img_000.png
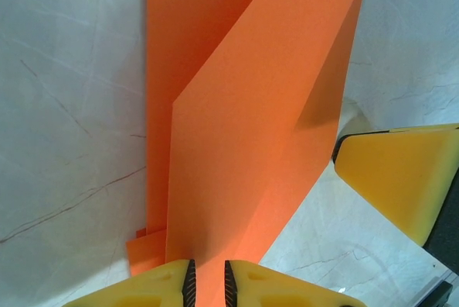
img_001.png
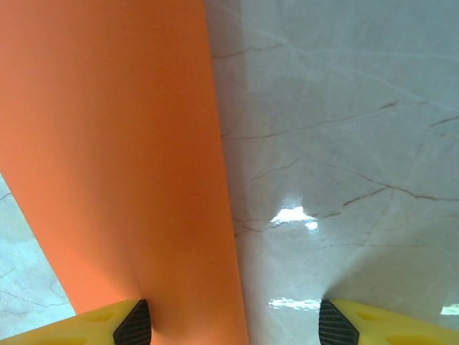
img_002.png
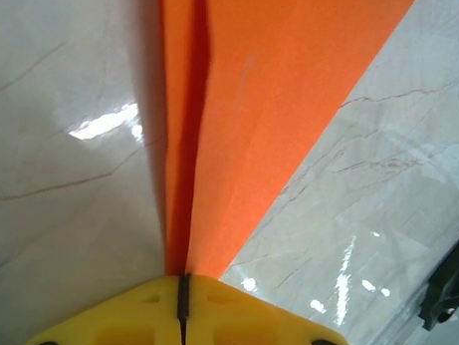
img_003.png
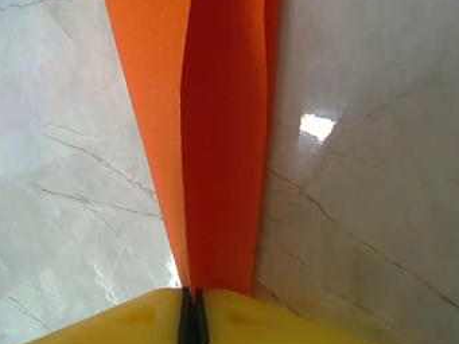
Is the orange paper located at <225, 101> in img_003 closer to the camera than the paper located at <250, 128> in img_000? yes
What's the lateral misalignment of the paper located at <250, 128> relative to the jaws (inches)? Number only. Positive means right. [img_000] 0.6
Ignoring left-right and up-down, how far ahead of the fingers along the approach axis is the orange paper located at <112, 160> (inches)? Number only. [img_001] 0.5
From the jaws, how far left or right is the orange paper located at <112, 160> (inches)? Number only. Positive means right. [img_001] -1.3
